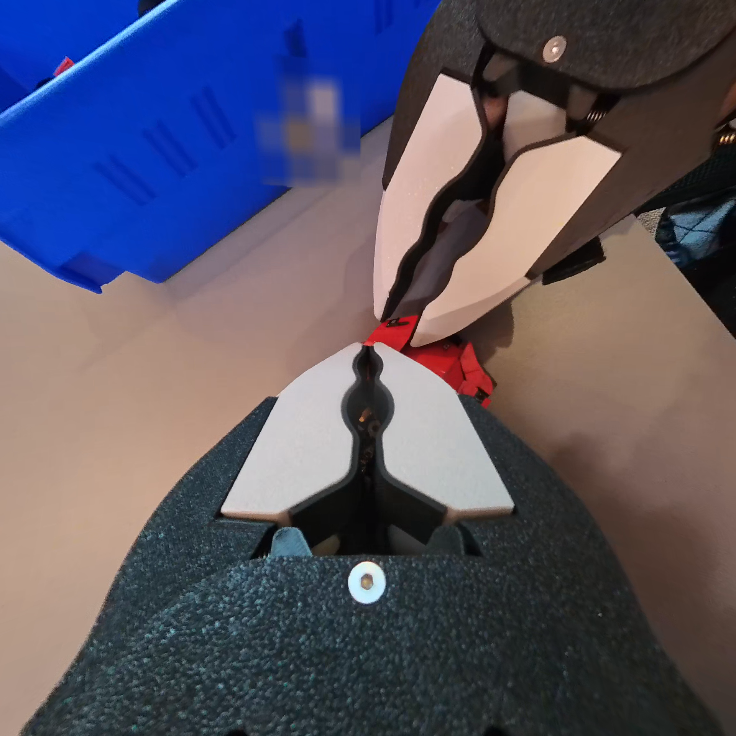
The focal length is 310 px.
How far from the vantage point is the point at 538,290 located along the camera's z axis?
0.170m

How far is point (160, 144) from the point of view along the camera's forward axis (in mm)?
129

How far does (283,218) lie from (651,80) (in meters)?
0.174

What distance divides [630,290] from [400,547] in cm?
18.0

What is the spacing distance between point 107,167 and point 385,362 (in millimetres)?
137

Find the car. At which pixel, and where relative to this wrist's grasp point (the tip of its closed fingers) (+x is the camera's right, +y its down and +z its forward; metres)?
[446, 362], offset (0.037, 0.006, 0.001)

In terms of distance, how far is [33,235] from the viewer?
0.419 feet

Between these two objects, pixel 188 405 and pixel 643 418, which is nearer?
pixel 643 418

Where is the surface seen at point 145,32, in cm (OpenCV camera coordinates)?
(-7.1, -10.7, 9.9)

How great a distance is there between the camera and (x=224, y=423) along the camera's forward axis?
177 millimetres

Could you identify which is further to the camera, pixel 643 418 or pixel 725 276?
pixel 725 276

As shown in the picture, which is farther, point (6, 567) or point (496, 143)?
point (6, 567)

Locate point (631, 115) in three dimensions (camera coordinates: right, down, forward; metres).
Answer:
(0.075, -0.072, 0.088)

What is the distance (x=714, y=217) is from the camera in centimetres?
34.6

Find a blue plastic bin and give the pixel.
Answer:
(159,159)

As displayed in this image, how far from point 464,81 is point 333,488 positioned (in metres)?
0.137

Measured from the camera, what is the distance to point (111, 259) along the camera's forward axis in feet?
0.527

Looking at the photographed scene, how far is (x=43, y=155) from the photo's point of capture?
10.9cm

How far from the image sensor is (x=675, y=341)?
0.158 m
